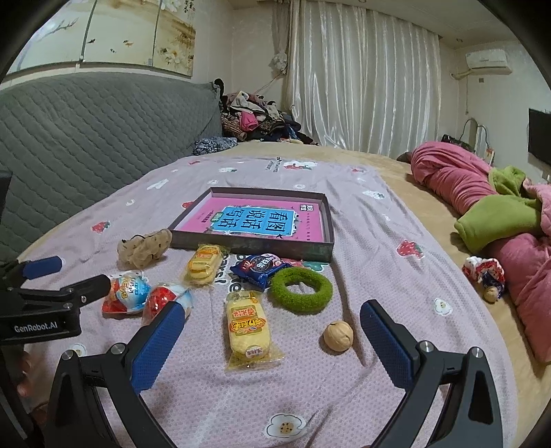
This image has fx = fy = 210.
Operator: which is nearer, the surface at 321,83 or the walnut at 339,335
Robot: walnut at 339,335
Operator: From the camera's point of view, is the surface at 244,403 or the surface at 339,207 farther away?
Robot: surface at 339,207
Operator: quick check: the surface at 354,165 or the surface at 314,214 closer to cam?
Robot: surface at 314,214
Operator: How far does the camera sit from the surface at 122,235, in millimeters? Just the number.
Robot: 376
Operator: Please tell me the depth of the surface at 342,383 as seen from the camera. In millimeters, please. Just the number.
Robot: 161
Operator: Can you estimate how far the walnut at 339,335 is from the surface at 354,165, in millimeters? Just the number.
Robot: 927
